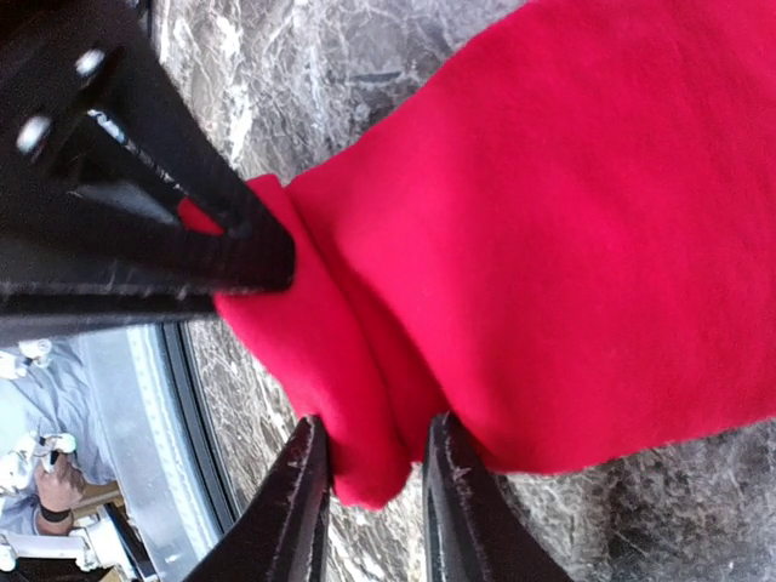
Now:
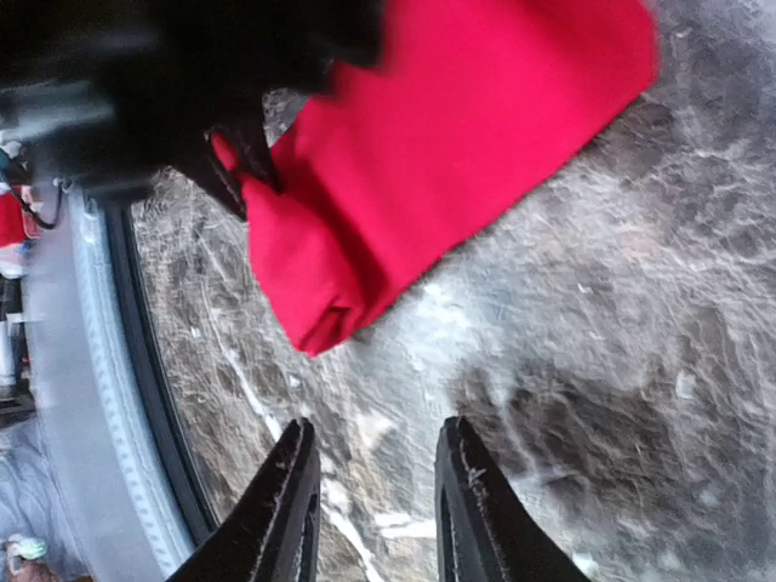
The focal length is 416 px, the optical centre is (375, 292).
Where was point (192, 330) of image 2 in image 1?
[232, 364]
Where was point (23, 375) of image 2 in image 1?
hidden
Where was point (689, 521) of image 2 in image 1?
out of view
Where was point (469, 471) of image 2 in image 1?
on the gripper
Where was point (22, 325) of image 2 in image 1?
hidden
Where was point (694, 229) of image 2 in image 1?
out of view
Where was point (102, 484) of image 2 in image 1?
[136, 438]
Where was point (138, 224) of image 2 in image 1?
hidden
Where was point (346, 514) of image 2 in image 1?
out of view
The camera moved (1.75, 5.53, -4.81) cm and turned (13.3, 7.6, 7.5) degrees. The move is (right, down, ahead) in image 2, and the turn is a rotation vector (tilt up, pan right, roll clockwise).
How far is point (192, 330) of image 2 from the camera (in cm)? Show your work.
Same point in image 1: (232, 364)
Lens distortion: too large to triangulate
Depth by eye: about 19.0 cm
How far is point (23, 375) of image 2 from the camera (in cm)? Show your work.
Same point in image 1: hidden, so can't triangulate
Depth by eye: about 63.3 cm
